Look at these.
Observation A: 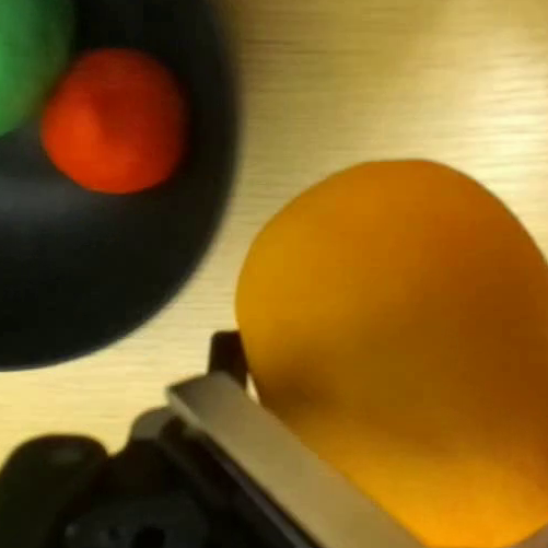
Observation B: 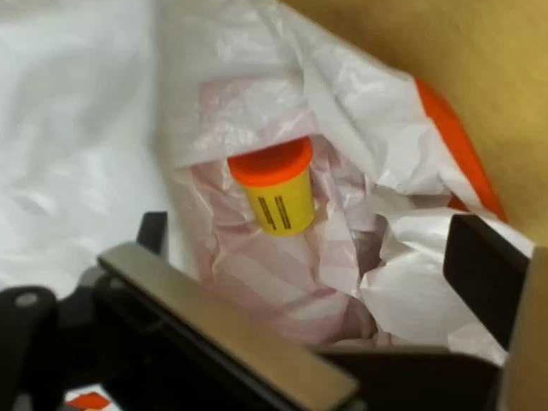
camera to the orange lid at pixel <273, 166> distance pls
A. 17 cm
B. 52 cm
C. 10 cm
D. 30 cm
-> D
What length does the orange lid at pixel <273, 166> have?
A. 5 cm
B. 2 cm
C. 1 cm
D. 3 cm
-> A
